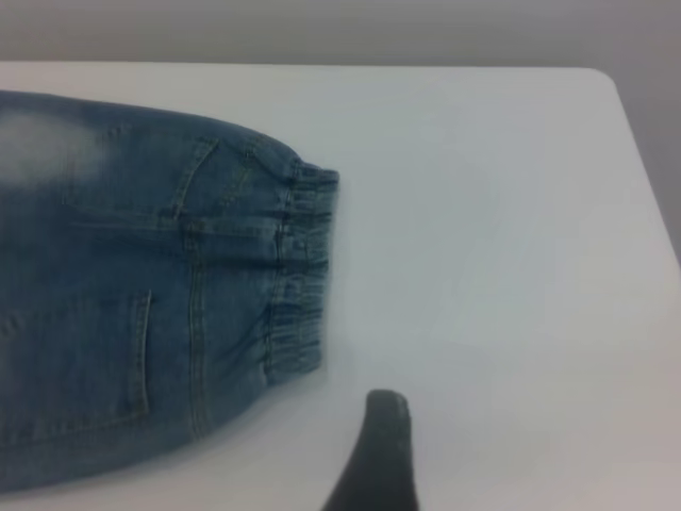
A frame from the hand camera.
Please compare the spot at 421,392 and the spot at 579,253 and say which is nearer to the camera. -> spot at 421,392
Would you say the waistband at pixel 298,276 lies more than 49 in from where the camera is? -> No
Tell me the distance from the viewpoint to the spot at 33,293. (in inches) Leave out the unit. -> 20.1
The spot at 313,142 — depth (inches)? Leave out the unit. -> 25.6
